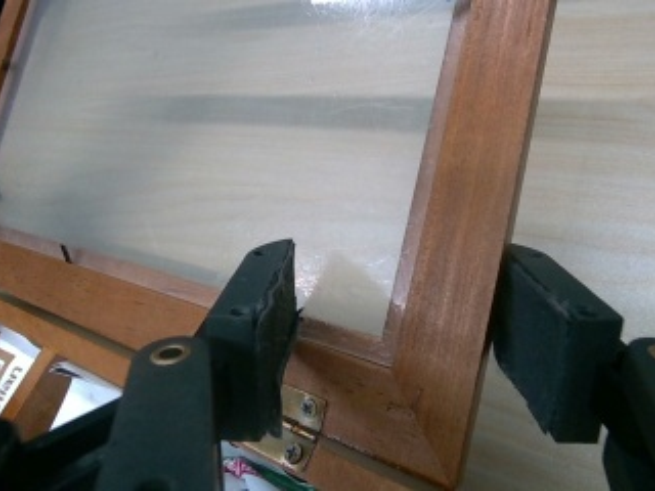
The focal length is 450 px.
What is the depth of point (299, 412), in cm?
8.5
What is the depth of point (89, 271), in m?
0.15
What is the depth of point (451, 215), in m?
0.09
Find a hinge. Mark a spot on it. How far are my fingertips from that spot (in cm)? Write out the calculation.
Where the fingertips would meet: at (390, 279), depth ≈ 11.2 cm
Hinge: at (287, 451), depth ≈ 8.0 cm
Forward = object depth − fingertip depth = 8.0 − 11.2 = -3.2 cm
Right of the fingertips ≈ -2.1 cm
Down from the fingertips ≈ 2.9 cm
Distance = √(forward² + right² + down²) = √((-3.2)² + (-2.1)² + 2.9²) = 4.8 cm
